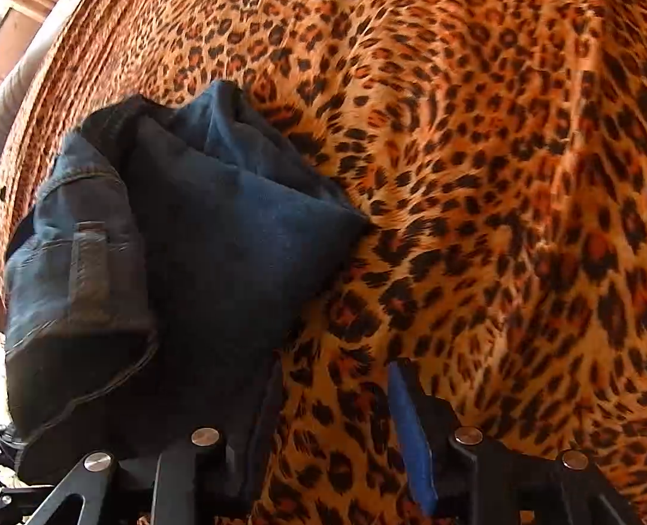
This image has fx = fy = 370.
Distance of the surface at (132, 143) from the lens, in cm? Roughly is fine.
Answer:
Around 18cm
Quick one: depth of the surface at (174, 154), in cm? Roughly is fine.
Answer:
Around 17cm
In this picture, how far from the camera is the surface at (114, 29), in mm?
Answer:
Around 358mm
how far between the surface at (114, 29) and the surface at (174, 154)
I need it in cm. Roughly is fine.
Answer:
Around 37cm
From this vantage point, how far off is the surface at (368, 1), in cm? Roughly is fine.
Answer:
Around 17cm
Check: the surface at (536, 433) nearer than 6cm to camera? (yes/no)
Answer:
No
